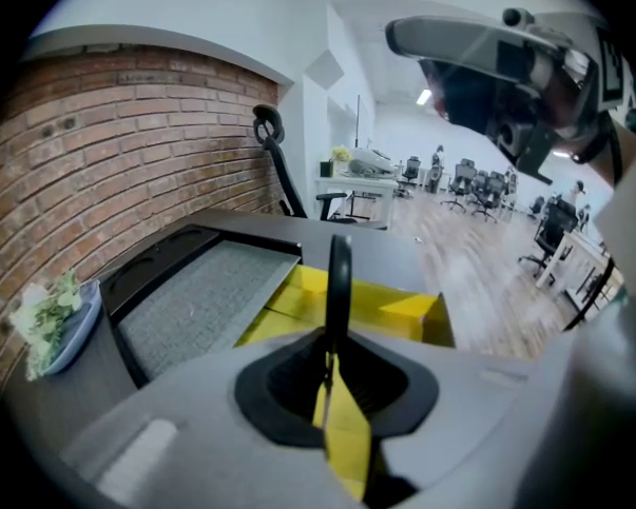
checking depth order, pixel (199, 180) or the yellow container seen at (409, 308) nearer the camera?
the yellow container seen at (409, 308)
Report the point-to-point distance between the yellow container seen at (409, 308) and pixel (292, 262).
roughly 16.2 cm
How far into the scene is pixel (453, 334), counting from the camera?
roughly 11.2 cm
